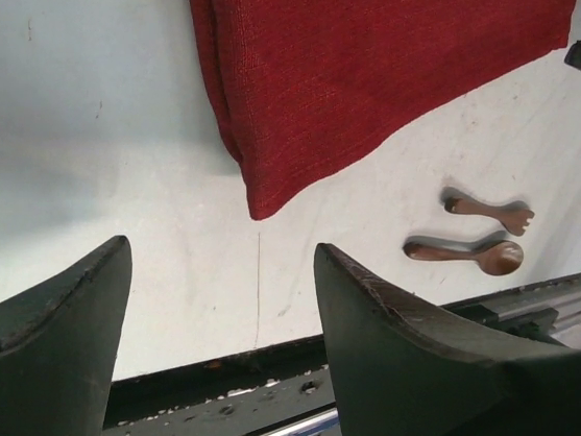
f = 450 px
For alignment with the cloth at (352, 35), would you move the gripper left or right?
Right!
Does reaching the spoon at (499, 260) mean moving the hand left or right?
Should be right.
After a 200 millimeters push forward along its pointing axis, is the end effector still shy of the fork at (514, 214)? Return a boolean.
false
